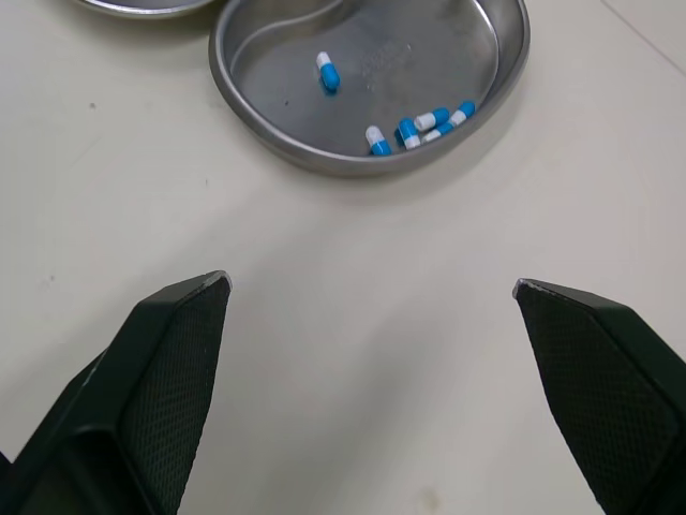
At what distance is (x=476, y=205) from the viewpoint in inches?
7.95

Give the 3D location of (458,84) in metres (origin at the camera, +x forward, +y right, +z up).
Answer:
(0.224, 0.062, 0.095)

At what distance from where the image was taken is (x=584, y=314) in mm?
74

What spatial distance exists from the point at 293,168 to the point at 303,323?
70 millimetres

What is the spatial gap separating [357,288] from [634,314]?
0.115 meters

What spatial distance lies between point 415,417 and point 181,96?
0.562ft

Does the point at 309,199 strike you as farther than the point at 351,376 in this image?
Yes

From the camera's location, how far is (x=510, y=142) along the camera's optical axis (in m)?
0.218

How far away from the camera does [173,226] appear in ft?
0.564

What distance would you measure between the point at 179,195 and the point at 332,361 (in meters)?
0.094

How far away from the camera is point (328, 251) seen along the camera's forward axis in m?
0.181

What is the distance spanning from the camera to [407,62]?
0.223 metres

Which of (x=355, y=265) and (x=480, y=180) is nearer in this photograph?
(x=355, y=265)

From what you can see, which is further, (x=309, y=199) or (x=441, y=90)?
(x=441, y=90)

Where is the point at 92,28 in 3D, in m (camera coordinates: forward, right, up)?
(0.188, -0.114, 0.105)

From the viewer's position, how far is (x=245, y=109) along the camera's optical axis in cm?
17.2

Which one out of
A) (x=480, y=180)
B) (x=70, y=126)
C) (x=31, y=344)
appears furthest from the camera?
(x=480, y=180)

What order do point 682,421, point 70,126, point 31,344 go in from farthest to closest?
point 70,126, point 31,344, point 682,421

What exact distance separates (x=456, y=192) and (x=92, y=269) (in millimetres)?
161

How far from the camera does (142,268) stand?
16.5 centimetres

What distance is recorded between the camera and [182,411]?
0.234 ft

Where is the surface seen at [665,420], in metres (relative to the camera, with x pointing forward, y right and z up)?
(0.057, 0.045, -0.022)
